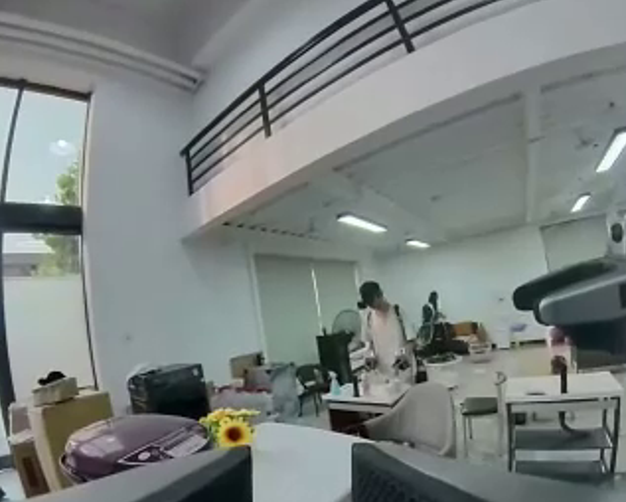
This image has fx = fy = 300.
Distance of the cooker from the lens? 44 cm
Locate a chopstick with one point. not in this picture
